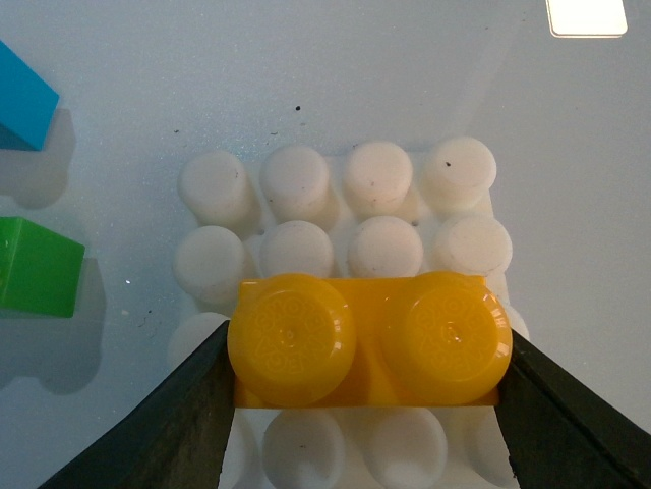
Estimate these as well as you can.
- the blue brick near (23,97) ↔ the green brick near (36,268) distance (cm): 8.4
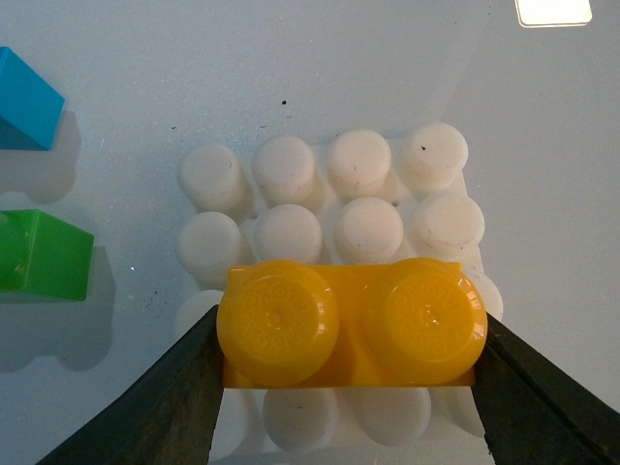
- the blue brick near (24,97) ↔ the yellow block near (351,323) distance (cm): 18.5
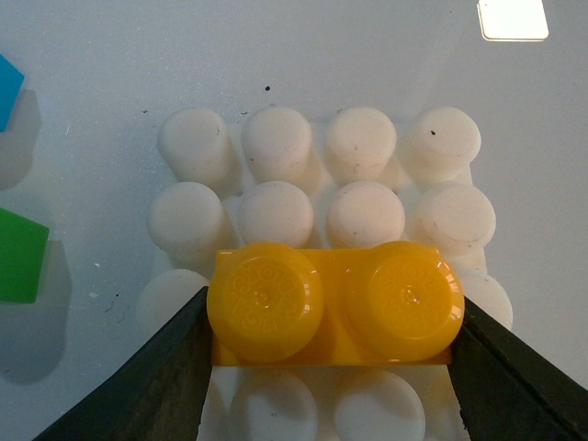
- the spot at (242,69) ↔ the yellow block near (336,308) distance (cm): 12.3
